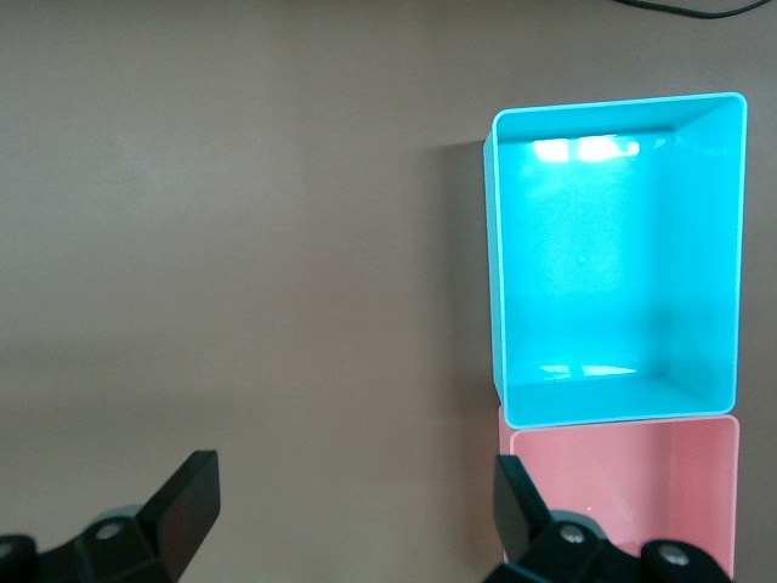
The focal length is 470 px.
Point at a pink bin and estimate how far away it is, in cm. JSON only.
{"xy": [648, 479], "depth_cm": 60.2}
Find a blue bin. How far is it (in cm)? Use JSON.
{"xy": [613, 199], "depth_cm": 55.4}
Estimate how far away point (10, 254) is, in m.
0.565
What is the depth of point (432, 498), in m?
0.611
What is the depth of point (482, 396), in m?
0.589
